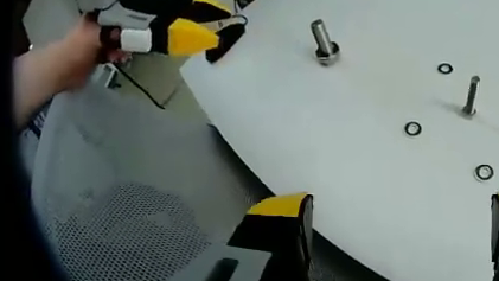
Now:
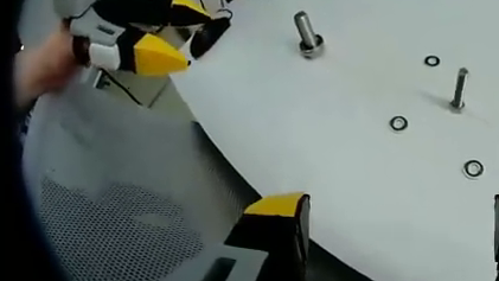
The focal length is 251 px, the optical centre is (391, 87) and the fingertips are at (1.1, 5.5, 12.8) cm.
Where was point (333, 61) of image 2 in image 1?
[348, 68]
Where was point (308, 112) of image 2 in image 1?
[323, 117]
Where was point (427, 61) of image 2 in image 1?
[440, 68]
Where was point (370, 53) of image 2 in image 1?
[384, 61]
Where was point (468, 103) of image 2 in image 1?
[480, 110]
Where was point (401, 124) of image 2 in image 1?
[415, 130]
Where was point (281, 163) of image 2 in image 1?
[295, 164]
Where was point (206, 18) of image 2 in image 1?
[228, 16]
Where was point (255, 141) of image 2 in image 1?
[270, 144]
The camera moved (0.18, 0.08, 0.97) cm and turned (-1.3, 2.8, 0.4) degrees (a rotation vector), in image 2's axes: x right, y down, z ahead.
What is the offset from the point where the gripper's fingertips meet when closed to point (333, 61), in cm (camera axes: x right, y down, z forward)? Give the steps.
Same point in image 1: (348, 68)
Lens distortion: small
With the camera's turn undone = (348, 68) rotated by (1.3, -2.8, -0.4) degrees = (335, 62)
Disparity in x = 335 - 333 = 2 px, too small to triangulate
Estimated depth ~ 33.8 cm
Right of the camera ~ -8.0 cm
Down from the camera ~ -3.6 cm
From the fingertips = (right, down, depth) - fingertips = (-8.0, -3.6, 33.8) - (1.1, 5.5, 12.8) = (-9.1, -9.1, 21.0) cm
If I closed now, would that point be between the fingertips? no
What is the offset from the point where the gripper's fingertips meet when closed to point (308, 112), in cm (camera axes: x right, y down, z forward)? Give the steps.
Same point in image 1: (323, 117)
Lens distortion: small
With the camera's turn undone = (323, 117) rotated by (1.3, -2.8, -0.4) degrees = (310, 112)
Disparity in x = 310 - 308 = 2 px, too small to triangulate
Estimated depth ~ 28.8 cm
Right of the camera ~ -9.9 cm
Down from the camera ~ 2.9 cm
From the fingertips = (right, down, depth) - fingertips = (-9.9, 2.9, 28.8) - (1.1, 5.5, 12.8) = (-11.0, -2.6, 16.0) cm
If I closed now, would that point be between the fingertips? no
